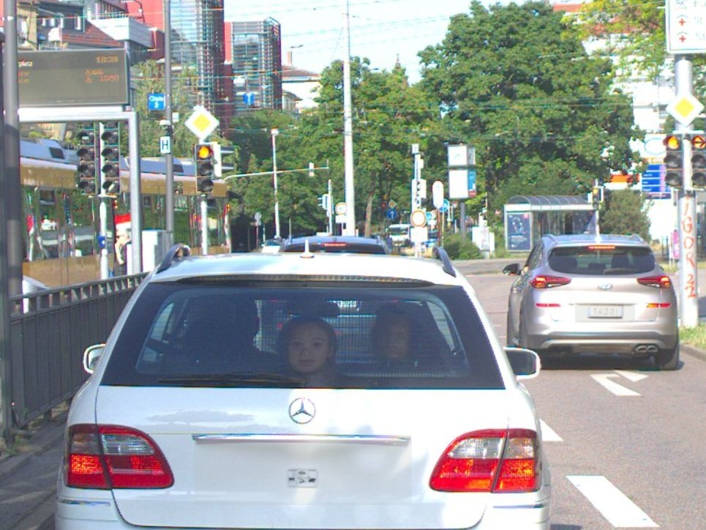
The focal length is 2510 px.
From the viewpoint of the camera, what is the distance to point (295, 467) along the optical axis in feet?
26.9

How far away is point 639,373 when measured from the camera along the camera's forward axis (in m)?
29.0

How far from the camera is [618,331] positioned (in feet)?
96.1

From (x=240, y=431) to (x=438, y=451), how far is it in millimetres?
647

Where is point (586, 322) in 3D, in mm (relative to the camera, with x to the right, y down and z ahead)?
(2728, 670, 29296)

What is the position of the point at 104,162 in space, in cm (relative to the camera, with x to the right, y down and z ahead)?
(-411, -168, 4164)

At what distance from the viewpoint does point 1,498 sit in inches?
530

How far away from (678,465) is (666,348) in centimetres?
1256

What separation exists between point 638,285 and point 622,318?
42 centimetres

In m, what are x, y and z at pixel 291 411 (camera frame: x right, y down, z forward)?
(-0.20, 0.47, 8.17)

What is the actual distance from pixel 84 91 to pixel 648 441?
9.97 m

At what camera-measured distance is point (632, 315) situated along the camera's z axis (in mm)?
29269

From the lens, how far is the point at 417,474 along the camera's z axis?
819cm

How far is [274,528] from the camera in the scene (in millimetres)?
8124

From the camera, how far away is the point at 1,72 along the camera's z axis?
1501 cm

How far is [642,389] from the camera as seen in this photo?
26.2 metres
